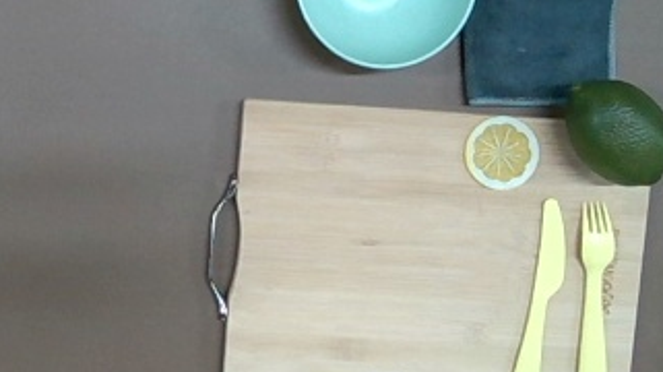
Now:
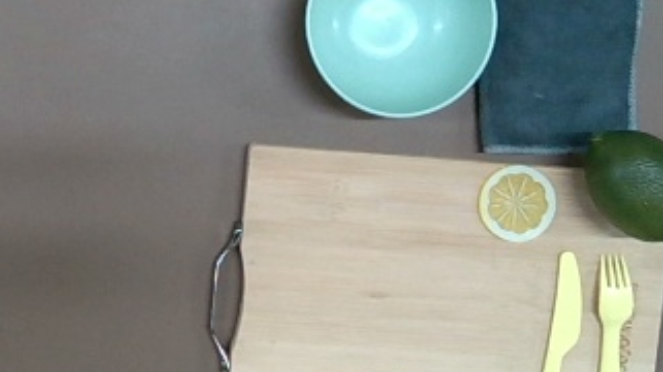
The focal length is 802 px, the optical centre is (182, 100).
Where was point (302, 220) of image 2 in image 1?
[295, 170]
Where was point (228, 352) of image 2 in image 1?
[226, 299]
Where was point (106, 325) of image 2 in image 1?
[109, 274]
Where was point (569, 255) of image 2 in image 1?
[552, 202]
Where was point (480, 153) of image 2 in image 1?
[465, 105]
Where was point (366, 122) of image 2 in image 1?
[356, 76]
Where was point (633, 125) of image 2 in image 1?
[612, 75]
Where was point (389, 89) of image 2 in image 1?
[376, 42]
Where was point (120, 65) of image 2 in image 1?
[119, 24]
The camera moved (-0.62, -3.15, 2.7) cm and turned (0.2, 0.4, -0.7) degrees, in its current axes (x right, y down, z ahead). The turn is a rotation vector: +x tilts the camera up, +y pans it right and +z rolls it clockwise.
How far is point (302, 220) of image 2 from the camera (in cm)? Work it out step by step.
In image 1: (295, 170)
Lens distortion: small
Without the rotation = (295, 170) rotated by (-0.2, -0.4, 0.7) degrees = (288, 174)
Shift in y = 174 - 220 = -46 px
Pixels from centre = 174 - 100 = 74 px
Depth = (focal length × move down - pixels from centre × move ahead) / shift = (802 × (-3.15) - 74 × 2.7) / (-46) = (-2526.3 - 199.8) / (-46) = -2726.1 / (-46) = 59.3 cm
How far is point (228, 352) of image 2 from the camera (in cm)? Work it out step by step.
In image 1: (226, 299)
Lens distortion: small
Without the rotation = (226, 299) rotated by (-0.2, -0.4, 0.7) degrees = (218, 302)
Shift in y = 302 - 352 = -50 px
Pixels from centre = 302 - 100 = 202 px
Depth = (focal length × move down - pixels from centre × move ahead) / shift = (802 × (-3.15) - 202 × 2.7) / (-50) = (-2526.3 - 545.4) / (-50) = -3071.7 / (-50) = 61.4 cm
